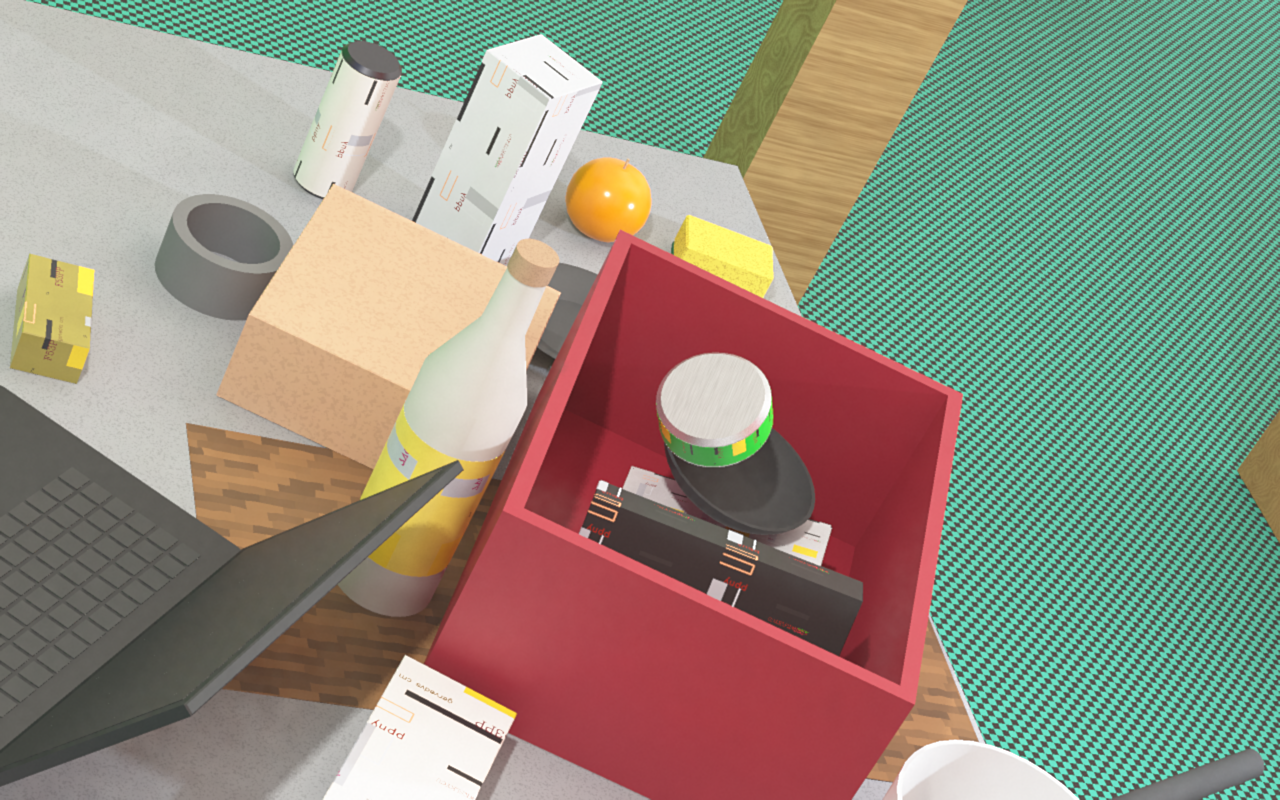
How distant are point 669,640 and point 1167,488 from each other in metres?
2.097

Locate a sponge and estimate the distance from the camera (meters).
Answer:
(725,254), 2.325 meters

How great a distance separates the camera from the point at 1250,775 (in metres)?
1.891

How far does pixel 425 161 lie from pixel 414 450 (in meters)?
0.623

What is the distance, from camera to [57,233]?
6.585 feet

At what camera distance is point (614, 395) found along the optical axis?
2.080 m

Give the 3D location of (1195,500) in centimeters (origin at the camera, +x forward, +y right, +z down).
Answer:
(367.9, 79.3, 14.3)

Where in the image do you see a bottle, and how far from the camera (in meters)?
[450, 427], 1.722 meters

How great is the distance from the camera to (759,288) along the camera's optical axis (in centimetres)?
233.5

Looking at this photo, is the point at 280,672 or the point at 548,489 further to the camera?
the point at 548,489

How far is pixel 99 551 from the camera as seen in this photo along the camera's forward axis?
1.730m

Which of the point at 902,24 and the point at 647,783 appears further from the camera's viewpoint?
the point at 902,24

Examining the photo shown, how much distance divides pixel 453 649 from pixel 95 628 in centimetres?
23.9

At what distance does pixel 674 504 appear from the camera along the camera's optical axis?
1.986m

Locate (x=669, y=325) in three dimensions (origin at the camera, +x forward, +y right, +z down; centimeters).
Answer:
(203.7, 2.3, -5.9)

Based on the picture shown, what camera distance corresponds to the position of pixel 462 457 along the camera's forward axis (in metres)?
1.736

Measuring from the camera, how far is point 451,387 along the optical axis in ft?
5.623

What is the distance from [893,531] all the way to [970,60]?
8.811 ft

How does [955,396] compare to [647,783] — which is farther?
[955,396]
